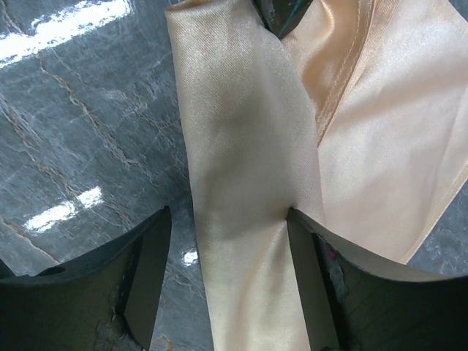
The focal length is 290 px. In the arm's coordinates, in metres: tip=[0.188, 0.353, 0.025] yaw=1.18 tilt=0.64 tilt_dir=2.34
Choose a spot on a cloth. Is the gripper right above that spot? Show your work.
Cloth: at (337, 121)
Where the gripper would land: (226, 212)
Gap right in the image ~ 0.067 m
Gap up in the image ~ 0.046 m
Image right, in the arm's axes = (cos(yaw), sin(yaw)) = (cos(1.18), sin(1.18)) = (0.381, 0.925)
Image up, in the arm's axes = (-sin(yaw), cos(yaw)) = (-0.925, 0.381)
Move = gap right * image right + gap up * image up = 0.067 * (0.381, 0.925) + 0.046 * (-0.925, 0.381) = (-0.017, 0.080) m
Goal = tip + move = (0.188, 0.353) + (-0.017, 0.080) = (0.171, 0.433) m
Length of the move = sqrt((-0.017)**2 + 0.080**2) = 0.082 m
Lined up (within 0.02 m)? 0.082 >= 0.02, so no
